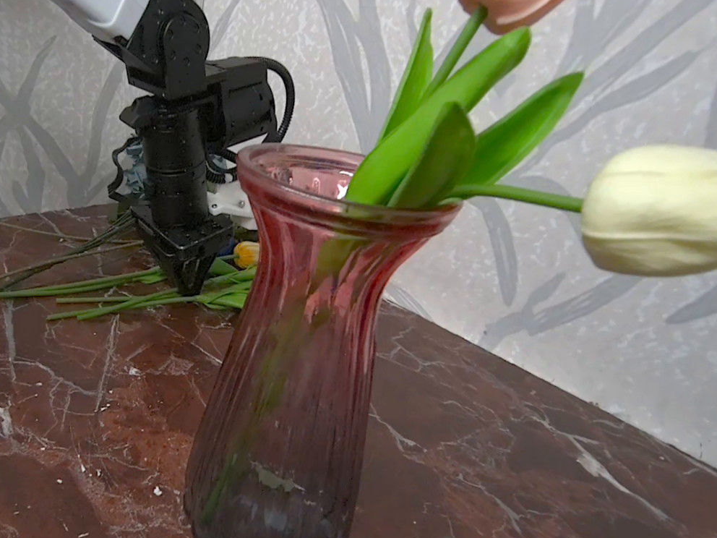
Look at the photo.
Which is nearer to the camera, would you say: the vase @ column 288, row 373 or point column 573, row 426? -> The vase @ column 288, row 373 is closer.
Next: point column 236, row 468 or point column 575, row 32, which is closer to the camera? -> Point column 236, row 468 is closer.
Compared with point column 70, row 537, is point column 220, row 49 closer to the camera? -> Nope
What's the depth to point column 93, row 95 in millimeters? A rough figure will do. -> Around 708 millimeters.
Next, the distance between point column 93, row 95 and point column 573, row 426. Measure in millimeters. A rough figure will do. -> Around 753 millimeters.
